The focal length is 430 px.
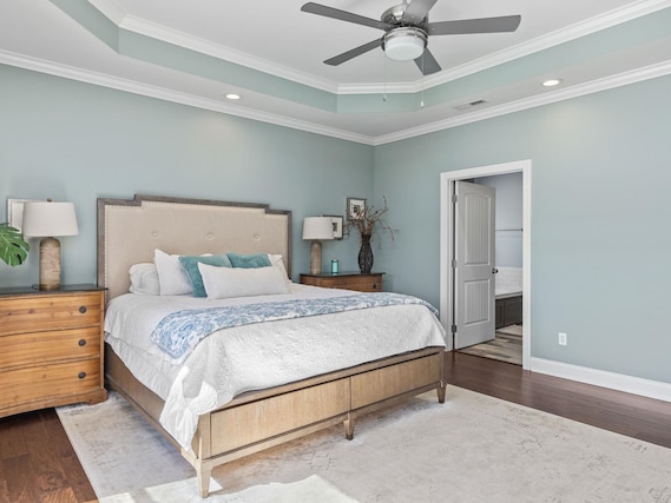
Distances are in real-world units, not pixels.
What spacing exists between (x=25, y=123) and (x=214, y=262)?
1815 millimetres

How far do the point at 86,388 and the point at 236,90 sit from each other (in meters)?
2.79

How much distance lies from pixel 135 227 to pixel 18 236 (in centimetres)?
104

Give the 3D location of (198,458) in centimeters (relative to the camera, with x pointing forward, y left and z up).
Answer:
(209, 67, -101)

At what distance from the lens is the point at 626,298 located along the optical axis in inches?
145

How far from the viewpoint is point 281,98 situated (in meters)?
4.24

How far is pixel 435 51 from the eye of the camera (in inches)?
150

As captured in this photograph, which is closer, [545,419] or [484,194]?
[545,419]

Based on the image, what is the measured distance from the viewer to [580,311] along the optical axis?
156 inches

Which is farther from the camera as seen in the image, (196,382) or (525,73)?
(525,73)

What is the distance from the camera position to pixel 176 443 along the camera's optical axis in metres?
2.25

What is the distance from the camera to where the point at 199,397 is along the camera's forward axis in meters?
2.05

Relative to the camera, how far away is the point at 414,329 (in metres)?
3.21

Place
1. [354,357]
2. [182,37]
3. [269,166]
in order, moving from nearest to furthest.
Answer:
1. [354,357]
2. [182,37]
3. [269,166]

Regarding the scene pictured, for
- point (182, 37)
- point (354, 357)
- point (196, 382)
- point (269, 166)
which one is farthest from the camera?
point (269, 166)

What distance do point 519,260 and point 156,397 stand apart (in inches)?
245

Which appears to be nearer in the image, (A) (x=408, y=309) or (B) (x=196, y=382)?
(B) (x=196, y=382)

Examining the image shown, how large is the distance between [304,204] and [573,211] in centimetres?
283

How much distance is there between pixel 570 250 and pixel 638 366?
1.11m

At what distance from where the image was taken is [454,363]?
4578 mm

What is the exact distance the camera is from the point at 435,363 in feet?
11.0

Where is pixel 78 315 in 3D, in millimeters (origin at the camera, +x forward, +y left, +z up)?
(3106, 1875, -464)

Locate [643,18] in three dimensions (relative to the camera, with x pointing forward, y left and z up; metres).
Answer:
(3.08, -2.16, 1.64)
